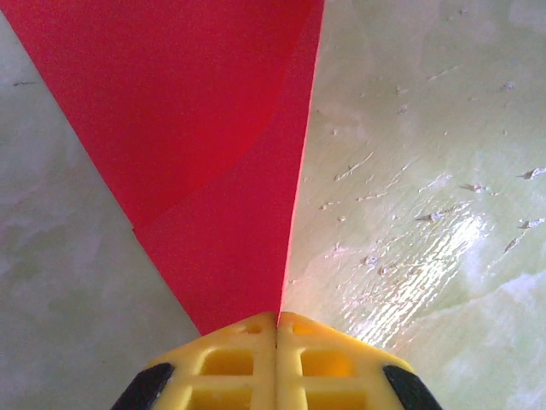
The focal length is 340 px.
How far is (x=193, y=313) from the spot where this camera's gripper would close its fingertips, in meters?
0.032

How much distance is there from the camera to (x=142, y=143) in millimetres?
112

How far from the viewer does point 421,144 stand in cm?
11.7

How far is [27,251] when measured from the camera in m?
0.112

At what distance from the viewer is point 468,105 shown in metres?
0.118

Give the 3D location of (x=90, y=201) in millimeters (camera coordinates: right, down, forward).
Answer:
(-62, -1, 113)

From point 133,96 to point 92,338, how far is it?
8.2cm

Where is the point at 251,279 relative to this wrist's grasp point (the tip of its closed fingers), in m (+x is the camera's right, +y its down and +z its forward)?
(-0.008, -0.005, 0.016)

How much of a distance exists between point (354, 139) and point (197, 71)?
59 millimetres

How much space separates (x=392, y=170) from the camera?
0.116 meters

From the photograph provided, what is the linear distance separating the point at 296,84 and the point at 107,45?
2.58 inches

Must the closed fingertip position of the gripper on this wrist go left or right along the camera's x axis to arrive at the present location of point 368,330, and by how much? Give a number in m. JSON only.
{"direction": "right", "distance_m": 0.031}

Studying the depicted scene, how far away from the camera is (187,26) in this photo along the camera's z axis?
11.5 centimetres

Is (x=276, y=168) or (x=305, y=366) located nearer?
(x=305, y=366)

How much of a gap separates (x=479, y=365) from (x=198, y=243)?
104 millimetres

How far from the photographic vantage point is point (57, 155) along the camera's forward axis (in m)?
0.114

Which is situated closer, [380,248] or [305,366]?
[305,366]

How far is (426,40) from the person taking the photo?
119mm

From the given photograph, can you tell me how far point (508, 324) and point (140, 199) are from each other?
0.434 feet

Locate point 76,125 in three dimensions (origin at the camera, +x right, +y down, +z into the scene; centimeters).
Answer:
(-6.8, -2.7, 11.4)

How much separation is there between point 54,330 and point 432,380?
128 mm

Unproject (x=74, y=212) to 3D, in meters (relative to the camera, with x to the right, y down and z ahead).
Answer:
(-0.067, 0.003, 0.113)

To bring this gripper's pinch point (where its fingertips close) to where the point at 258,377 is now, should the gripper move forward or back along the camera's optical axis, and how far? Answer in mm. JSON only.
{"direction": "back", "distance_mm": 35}

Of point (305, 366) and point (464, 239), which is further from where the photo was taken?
point (464, 239)

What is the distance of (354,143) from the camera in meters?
0.116
